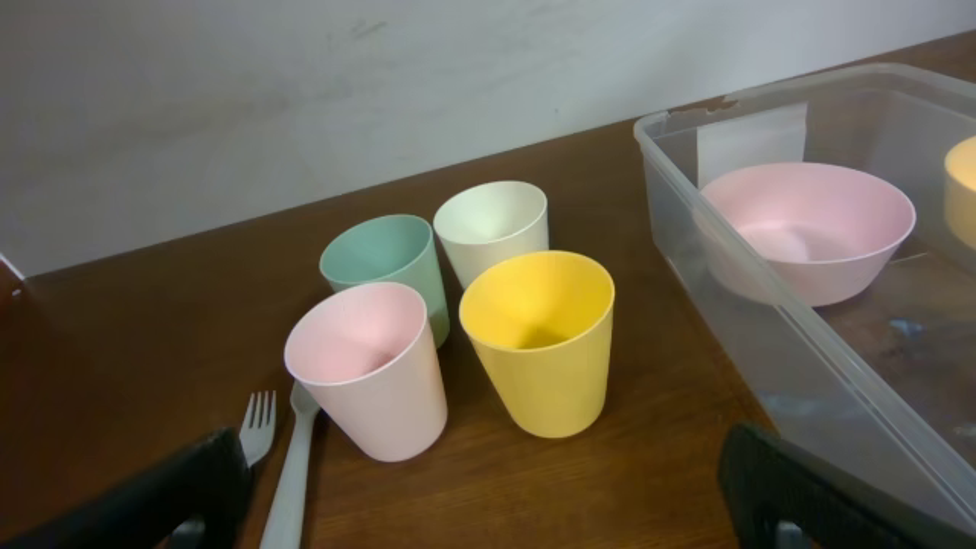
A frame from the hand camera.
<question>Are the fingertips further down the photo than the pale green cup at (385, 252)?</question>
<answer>Yes.</answer>
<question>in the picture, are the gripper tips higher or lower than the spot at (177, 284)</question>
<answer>Lower.</answer>
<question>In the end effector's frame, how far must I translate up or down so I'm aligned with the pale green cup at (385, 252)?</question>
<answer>Down: 7.4 cm.</answer>
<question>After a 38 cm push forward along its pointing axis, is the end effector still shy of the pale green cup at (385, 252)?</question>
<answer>No.</answer>
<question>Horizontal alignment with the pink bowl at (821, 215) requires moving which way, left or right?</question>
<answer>Right.</answer>
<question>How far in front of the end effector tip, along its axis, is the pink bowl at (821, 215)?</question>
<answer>About 26.5 cm.</answer>
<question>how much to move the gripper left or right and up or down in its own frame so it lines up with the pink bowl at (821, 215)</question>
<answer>Right: 23.7 cm and down: 4.4 cm.</answer>
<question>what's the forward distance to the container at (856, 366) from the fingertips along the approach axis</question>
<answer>About 7.2 cm.</answer>
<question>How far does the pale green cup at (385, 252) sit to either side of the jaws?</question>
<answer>Left: 7.8 cm.</answer>
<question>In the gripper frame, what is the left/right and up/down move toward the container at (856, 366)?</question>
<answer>Right: 13.1 cm and down: 3.4 cm.</answer>
